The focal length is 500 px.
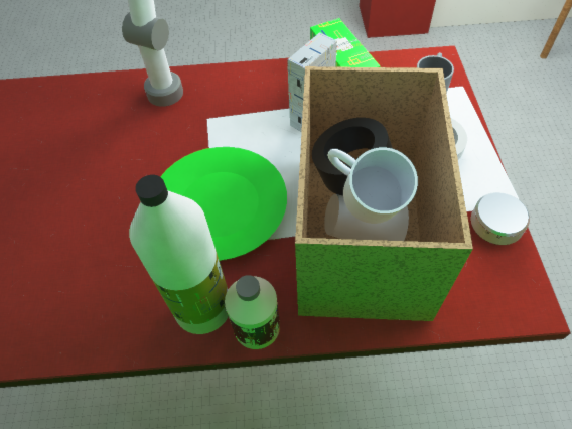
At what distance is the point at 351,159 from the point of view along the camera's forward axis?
608mm

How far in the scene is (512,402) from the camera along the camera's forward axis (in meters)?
1.321

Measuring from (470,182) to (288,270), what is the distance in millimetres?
362

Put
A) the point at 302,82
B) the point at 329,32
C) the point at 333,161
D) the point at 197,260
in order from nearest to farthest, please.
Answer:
the point at 197,260 < the point at 333,161 < the point at 302,82 < the point at 329,32

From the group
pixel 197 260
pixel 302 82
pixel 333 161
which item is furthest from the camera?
pixel 302 82

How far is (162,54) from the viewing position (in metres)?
0.938

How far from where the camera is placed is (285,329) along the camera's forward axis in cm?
75.0

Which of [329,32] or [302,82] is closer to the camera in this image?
[302,82]

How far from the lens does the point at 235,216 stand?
858 mm

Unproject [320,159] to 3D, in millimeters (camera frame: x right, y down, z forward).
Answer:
(50, -79, 725)

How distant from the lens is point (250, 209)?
86.3cm

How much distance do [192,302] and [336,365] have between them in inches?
32.91

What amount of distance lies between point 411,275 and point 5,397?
4.120 feet

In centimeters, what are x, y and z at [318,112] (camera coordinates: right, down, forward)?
(5.3, -16.5, 80.6)

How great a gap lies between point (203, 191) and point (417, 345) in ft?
1.431

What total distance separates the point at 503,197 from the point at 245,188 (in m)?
0.434

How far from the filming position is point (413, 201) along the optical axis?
2.826 ft

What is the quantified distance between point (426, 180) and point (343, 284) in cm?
23.7

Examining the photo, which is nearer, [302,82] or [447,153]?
[447,153]

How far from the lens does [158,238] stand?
1.778 ft

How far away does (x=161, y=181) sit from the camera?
517mm

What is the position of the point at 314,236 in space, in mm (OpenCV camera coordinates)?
(47, 36, 832)

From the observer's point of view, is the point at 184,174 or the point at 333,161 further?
the point at 184,174
